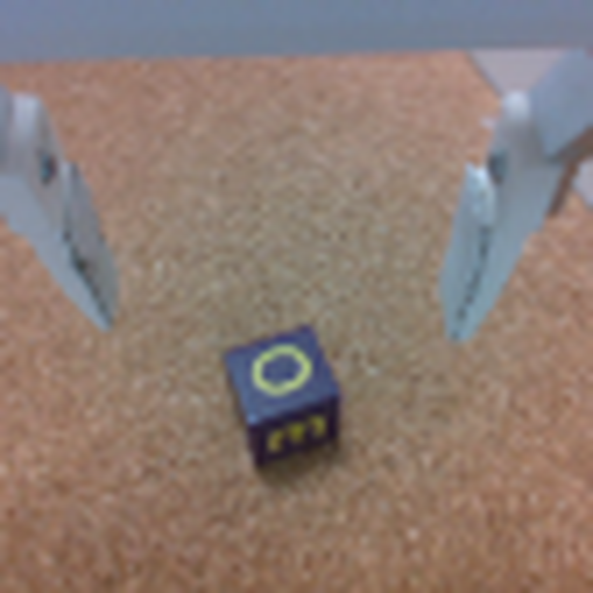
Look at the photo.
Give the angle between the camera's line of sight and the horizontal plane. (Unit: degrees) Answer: 53°.
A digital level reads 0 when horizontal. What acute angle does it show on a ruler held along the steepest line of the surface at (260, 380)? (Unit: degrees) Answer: 2°.
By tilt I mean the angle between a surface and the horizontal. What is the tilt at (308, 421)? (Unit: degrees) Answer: 88°.
